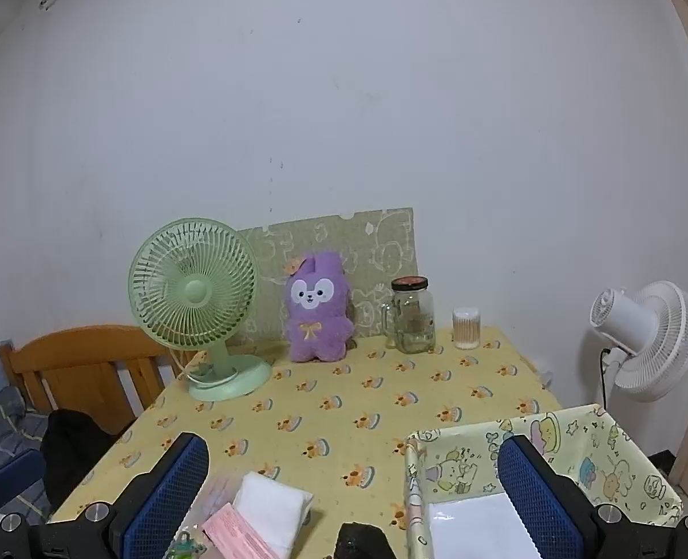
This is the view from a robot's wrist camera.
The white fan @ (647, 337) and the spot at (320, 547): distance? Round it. My estimate is 0.75 m.
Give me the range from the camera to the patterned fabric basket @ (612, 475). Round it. That's 0.20 m.
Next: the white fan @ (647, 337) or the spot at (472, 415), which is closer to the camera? It's the spot at (472, 415).
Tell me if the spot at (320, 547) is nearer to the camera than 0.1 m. No
